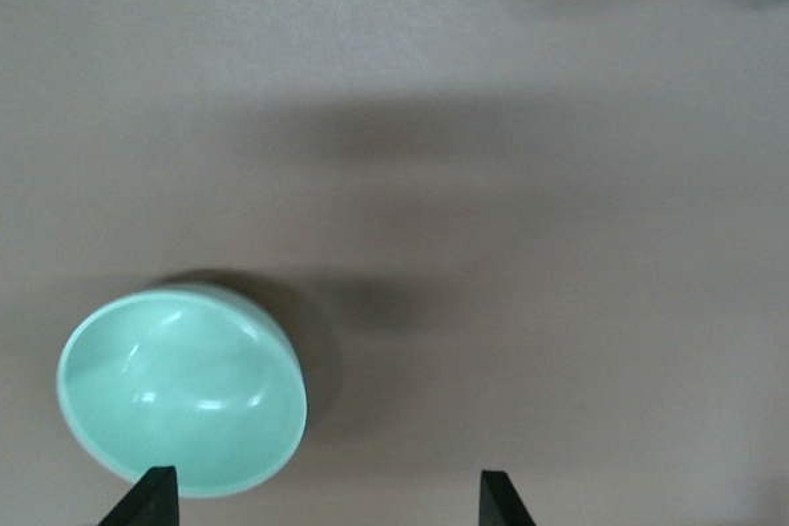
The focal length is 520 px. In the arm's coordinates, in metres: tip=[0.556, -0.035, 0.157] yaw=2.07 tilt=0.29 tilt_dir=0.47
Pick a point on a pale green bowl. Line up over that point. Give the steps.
Pale green bowl: at (179, 375)
Spot straight below the gripper: (349, 288)
Error right in the image ≈ -0.111 m
Error up in the image ≈ -0.059 m
Image right, in the arm's axes = (cos(yaw), sin(yaw)) = (cos(2.07), sin(2.07)) = (-0.479, 0.878)
Image up, in the arm's axes = (-sin(yaw), cos(yaw)) = (-0.878, -0.479)
Move = error right × image right + error up × image up = -0.111 × (-0.479, 0.878) + (-0.059) × (-0.878, -0.479) = (0.105, -0.069) m
Target = tip + move = (0.556, -0.035) + (0.105, -0.069) = (0.661, -0.104) m
Length of the move = √(0.105² + (-0.069)²) = 0.126 m
Lined up before moving (within 0.02 m)? 0.126 ≥ 0.02, so no
